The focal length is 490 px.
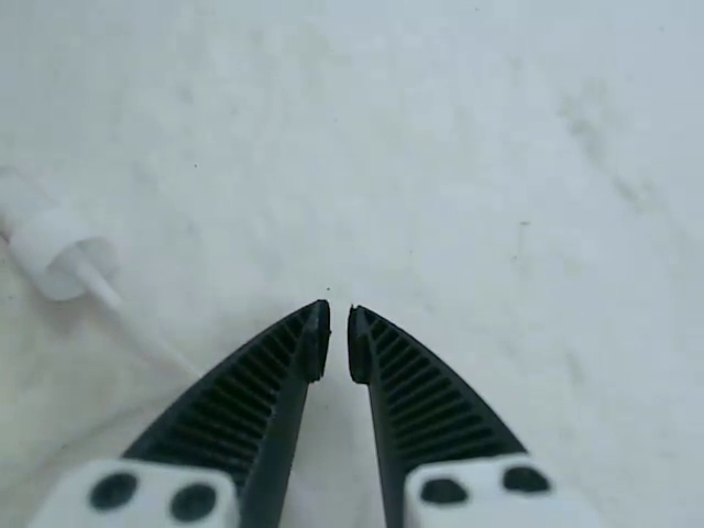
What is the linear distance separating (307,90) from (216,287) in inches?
3.17

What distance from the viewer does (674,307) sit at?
0.525 feet

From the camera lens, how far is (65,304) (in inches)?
6.67

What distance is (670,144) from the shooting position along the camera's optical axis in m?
0.174

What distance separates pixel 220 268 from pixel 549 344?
11.2cm

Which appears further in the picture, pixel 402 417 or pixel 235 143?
pixel 235 143

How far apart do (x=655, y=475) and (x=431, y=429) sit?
0.101 meters

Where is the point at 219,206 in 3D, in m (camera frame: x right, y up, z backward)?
(-0.050, 0.021, -0.176)

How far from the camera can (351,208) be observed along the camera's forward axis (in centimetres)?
17.4

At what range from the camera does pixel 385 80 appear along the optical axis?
184mm

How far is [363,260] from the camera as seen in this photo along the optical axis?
17.0 centimetres

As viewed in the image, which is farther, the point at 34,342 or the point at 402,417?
the point at 34,342

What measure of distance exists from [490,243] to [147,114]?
13.6cm

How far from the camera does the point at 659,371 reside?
6.13 inches

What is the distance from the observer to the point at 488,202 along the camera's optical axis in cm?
17.3

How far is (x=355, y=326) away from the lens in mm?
131

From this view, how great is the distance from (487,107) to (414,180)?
3.9 centimetres

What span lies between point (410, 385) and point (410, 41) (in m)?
0.138

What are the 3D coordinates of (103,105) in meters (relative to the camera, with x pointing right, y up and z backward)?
(-0.099, 0.061, -0.191)

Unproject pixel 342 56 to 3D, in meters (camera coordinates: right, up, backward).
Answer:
(-0.007, 0.079, -0.188)

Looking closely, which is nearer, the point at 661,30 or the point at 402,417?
the point at 402,417
